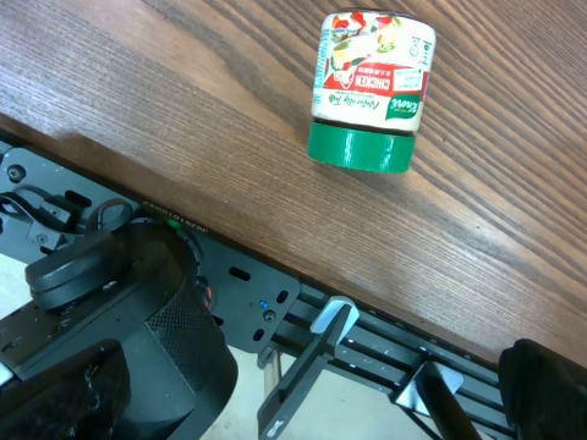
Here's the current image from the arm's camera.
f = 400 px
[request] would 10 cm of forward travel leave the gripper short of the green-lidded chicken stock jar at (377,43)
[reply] Yes.
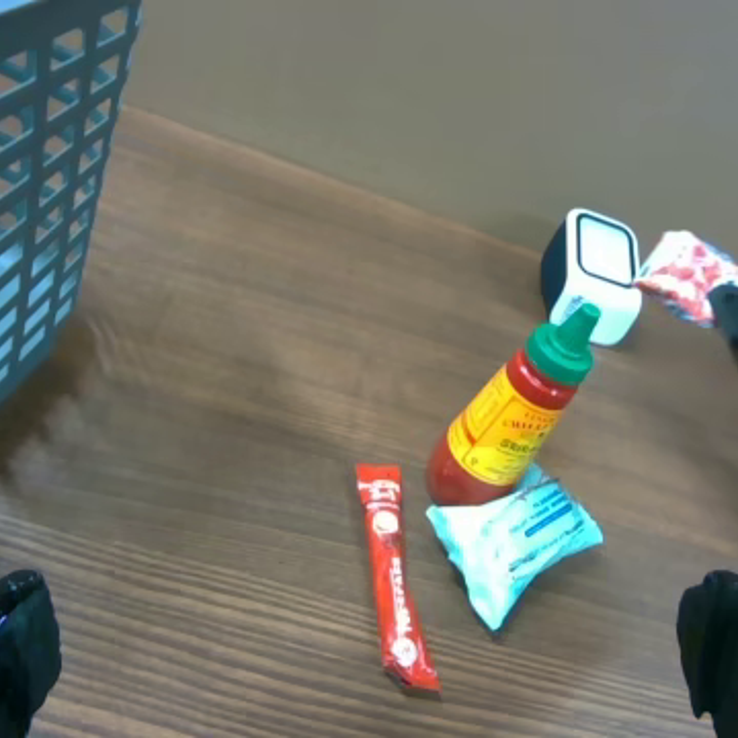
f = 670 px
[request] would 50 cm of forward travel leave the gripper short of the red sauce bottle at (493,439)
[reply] No.
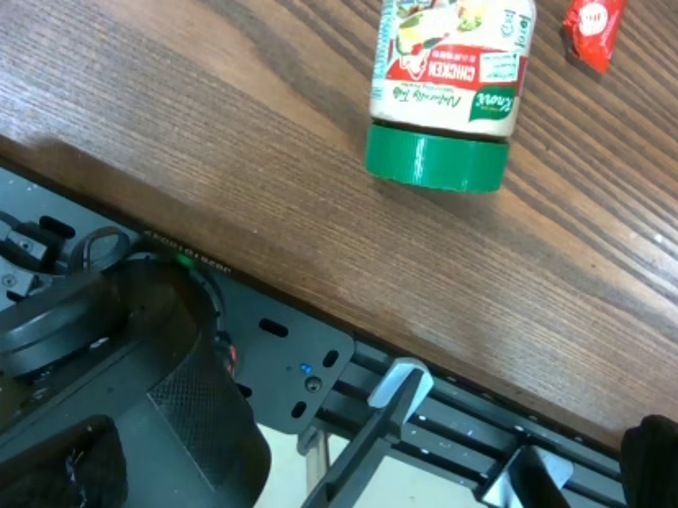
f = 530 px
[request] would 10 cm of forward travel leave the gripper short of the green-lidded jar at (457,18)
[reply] Yes.
